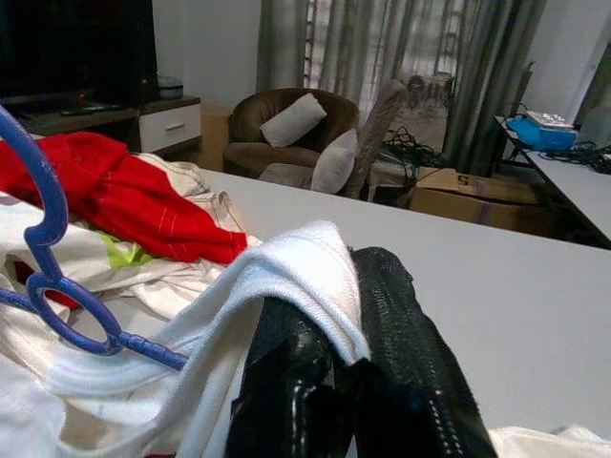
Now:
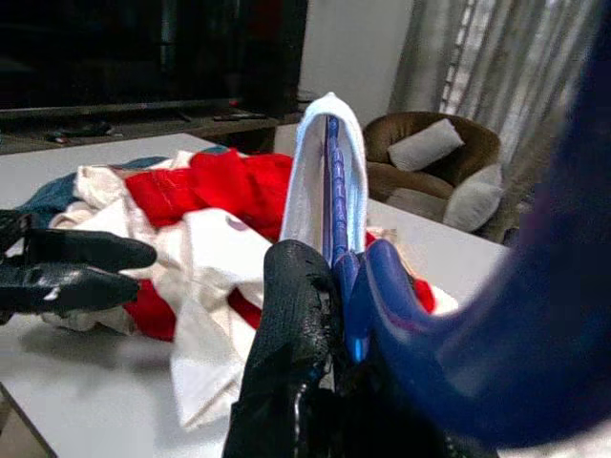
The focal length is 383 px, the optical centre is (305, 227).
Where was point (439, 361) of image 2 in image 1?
on the gripper
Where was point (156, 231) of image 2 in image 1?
out of view
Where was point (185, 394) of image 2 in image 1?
out of view
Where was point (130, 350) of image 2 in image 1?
out of view
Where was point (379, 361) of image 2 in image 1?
on the gripper
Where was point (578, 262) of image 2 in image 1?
on the gripper
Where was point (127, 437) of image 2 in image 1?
out of view
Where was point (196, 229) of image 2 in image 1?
out of view
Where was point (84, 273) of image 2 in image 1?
out of view
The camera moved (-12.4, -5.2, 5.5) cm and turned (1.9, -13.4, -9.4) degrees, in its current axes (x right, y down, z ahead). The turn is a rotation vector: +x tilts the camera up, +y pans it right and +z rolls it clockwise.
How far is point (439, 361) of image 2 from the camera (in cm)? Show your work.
Same point in image 1: it moves with the camera, so can't triangulate
Estimated depth ≈ 6.3 cm
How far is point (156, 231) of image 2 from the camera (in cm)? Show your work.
Same point in image 1: out of view, so can't triangulate
Estimated depth ≈ 41.4 cm
